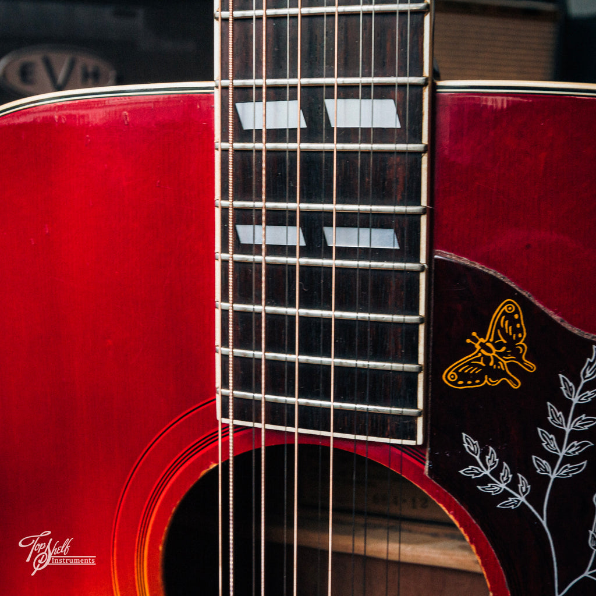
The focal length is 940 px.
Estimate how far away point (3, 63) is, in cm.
30.4
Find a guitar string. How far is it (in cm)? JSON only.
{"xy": [369, 292], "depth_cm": 26.4}
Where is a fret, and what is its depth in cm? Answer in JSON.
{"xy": [331, 207], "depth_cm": 26.2}
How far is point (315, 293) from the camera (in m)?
0.269
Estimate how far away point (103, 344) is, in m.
0.291
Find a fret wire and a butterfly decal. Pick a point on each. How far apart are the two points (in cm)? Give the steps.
Fret wire: at (330, 147), depth ~ 25.9 cm
Butterfly decal: at (494, 352), depth ~ 26.0 cm
Offset in the image plane ~ 7.2 cm
Depth offset = 26.0 - 25.9 = 0.1 cm
Distance = sqrt(offset in the image plane**2 + depth offset**2) = sqrt(7.2**2 + 0.1**2) = 7.2 cm
